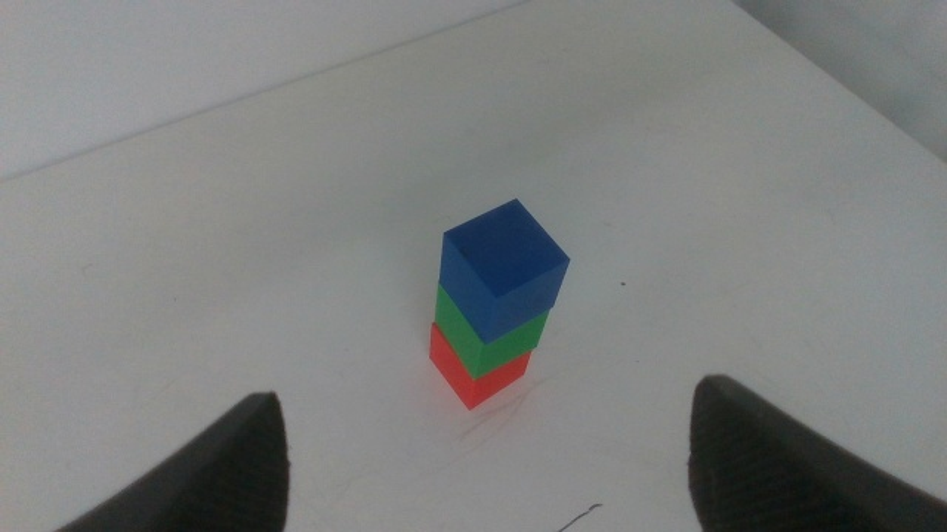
What lateral offset separates the blue cube at x=503, y=266 from the gripper's fingertips?
=> right 1.2 centimeters
How far does the arm still need to advance before the fingertips are even with the blue cube at x=503, y=266?
=> 22.7 centimeters
